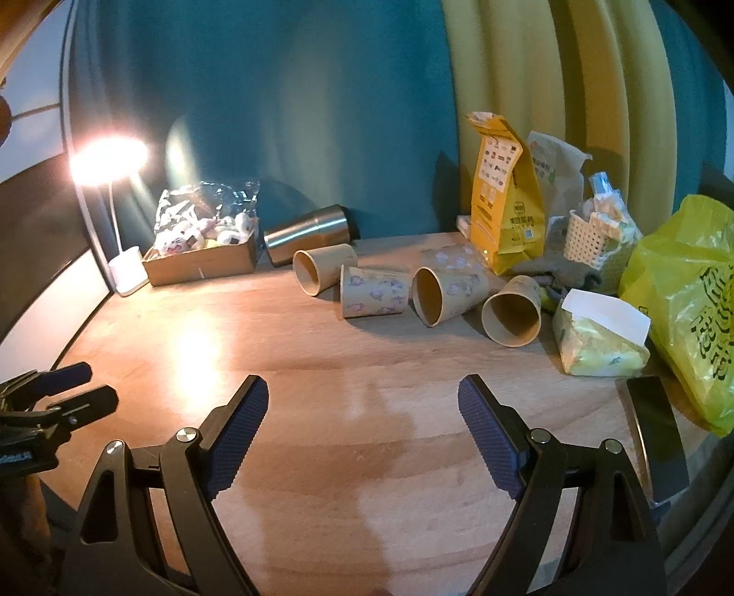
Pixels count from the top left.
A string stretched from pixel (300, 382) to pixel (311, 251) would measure 7.7 in.
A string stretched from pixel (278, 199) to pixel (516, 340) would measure 20.5 in.
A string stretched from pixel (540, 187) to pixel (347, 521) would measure 22.1 in.
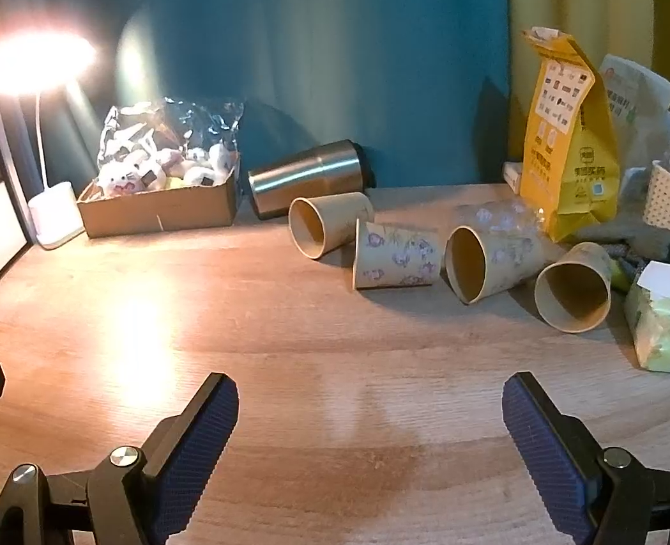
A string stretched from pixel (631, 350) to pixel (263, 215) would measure 18.9 in.
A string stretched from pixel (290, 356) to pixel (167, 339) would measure 5.1 in.
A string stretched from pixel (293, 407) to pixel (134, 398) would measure 5.7 in.
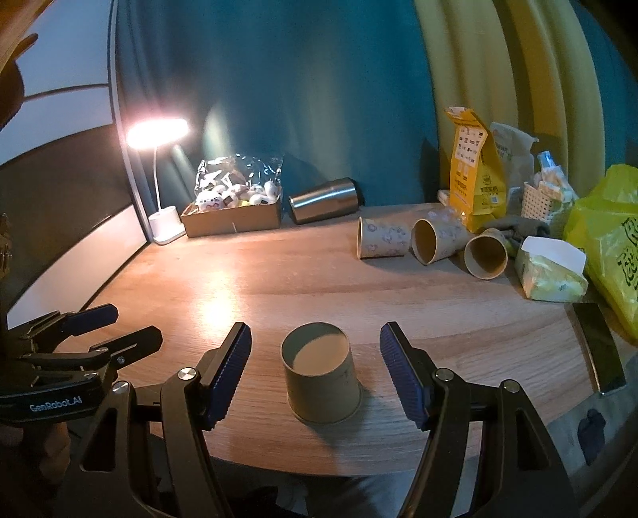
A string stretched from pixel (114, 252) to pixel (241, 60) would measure 22.9 in.
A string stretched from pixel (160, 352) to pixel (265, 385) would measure 6.6 in.
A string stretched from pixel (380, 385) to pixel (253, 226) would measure 18.3 in.
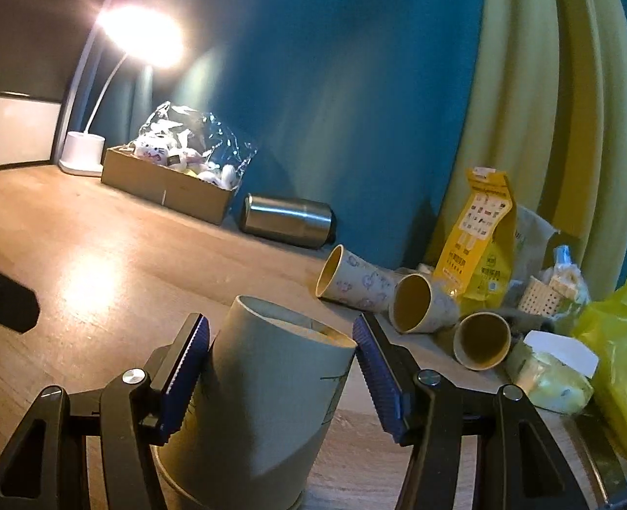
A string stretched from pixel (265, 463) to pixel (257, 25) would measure 26.4 in.
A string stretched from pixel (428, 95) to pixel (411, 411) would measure 25.9 in.
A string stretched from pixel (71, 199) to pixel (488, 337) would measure 24.4 in.
